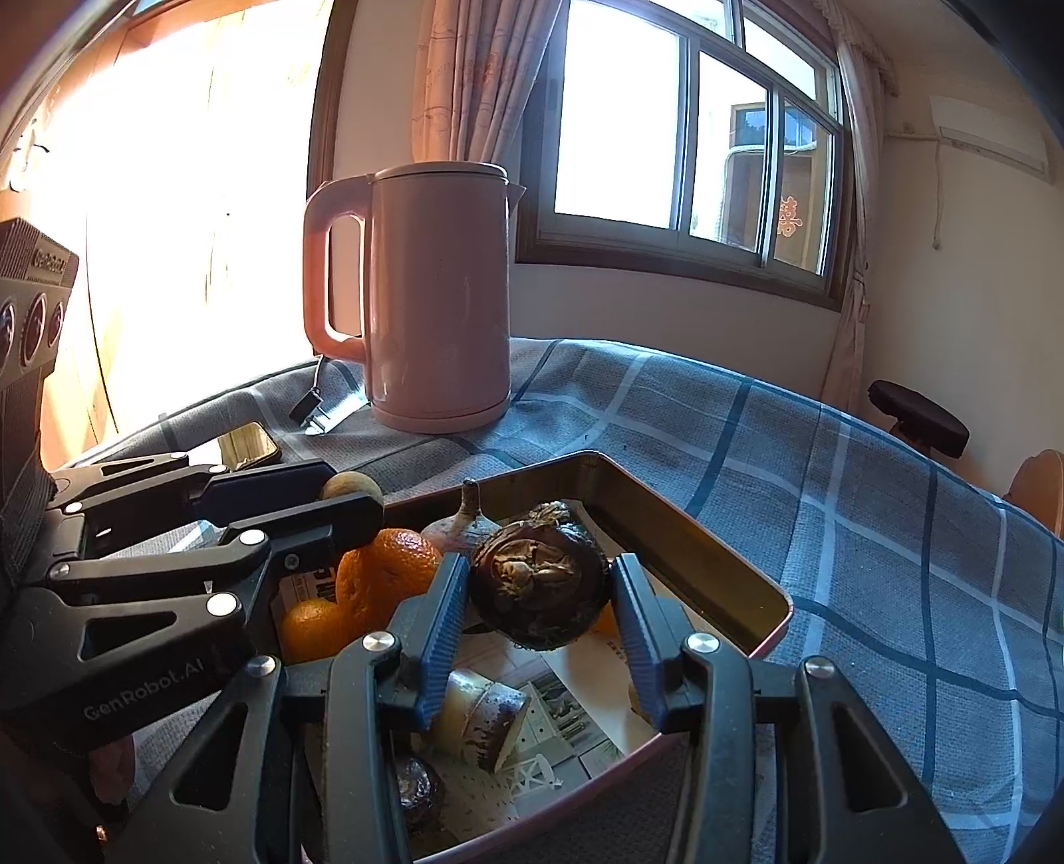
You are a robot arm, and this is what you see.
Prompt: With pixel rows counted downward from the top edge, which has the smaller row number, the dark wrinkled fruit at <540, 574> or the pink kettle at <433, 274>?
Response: the pink kettle

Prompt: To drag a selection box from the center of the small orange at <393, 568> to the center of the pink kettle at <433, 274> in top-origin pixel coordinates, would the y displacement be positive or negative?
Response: negative

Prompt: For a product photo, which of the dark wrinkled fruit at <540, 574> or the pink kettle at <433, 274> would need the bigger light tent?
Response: the pink kettle

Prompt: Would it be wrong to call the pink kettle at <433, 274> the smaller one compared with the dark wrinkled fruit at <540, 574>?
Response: yes

